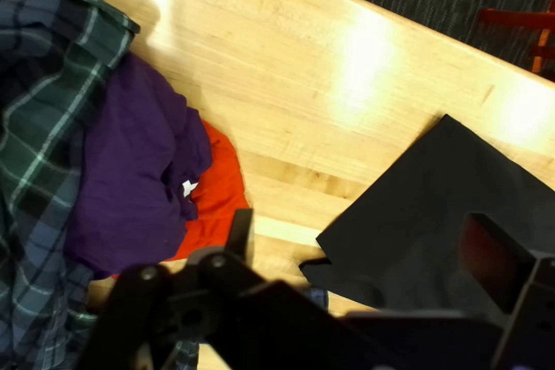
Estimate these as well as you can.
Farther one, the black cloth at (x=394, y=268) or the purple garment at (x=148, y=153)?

That's the black cloth.

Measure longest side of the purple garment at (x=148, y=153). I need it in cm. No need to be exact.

I make the purple garment at (x=148, y=153) about 20cm.

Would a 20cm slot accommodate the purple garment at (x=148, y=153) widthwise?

Yes.

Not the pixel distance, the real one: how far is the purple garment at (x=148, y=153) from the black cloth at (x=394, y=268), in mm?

Roughly 337mm.

